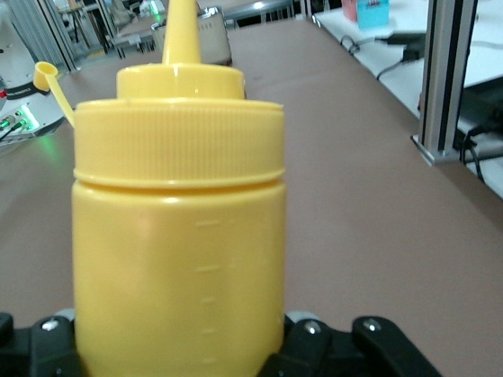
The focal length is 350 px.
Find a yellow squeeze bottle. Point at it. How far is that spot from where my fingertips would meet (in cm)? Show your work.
Where the fingertips would meet: at (194, 289), depth ≈ 16.4 cm
Yellow squeeze bottle: at (180, 187), depth ≈ 7.1 cm
Forward = object depth - fingertip depth = 7.1 - 16.4 = -9.3 cm
Right of the fingertips ≈ 0.3 cm
Down from the fingertips ≈ -5.5 cm
Straight-line distance = √(forward² + right² + down²) = √((-9.3)² + 0.3² + (-5.5)²) = 10.8 cm
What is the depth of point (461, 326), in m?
0.339
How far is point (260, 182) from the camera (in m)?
0.078
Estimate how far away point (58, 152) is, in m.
0.930
